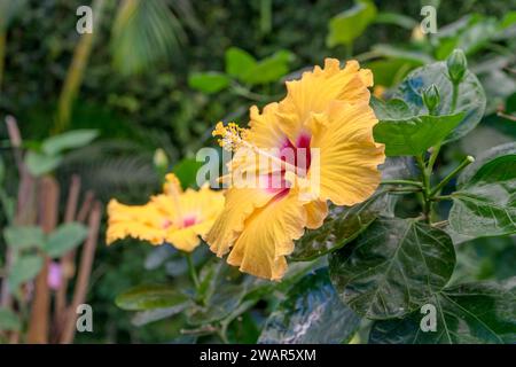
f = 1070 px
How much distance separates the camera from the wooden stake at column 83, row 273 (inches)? 50.4 in, roughly.
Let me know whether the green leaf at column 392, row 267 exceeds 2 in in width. yep
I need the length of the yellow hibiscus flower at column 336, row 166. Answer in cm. It's 14.3 cm long.
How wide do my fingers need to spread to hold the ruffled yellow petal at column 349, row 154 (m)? It's about 0.060 m across.
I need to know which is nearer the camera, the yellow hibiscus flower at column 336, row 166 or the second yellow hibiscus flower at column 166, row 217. That would be the yellow hibiscus flower.
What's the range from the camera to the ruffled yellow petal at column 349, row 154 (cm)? Roughly 64.4 cm.
